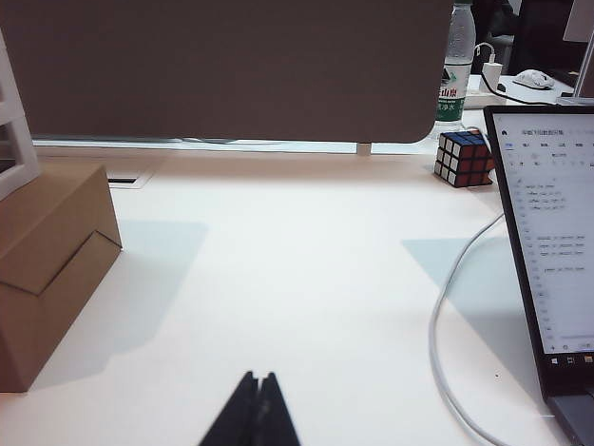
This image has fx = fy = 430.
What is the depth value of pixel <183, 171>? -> 0.607 m
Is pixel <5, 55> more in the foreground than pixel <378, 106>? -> yes
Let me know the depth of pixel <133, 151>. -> 0.673 m
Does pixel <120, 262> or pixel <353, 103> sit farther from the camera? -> pixel <353, 103>
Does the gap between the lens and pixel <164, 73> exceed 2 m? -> no
